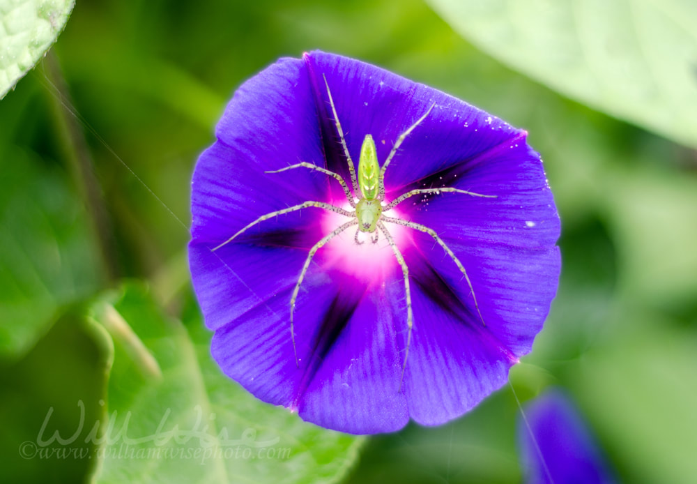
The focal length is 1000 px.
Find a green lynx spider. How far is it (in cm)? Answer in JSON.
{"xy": [366, 215], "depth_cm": 17.0}
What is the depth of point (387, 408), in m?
0.149
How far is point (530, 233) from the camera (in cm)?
15.0
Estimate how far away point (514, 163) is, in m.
0.150
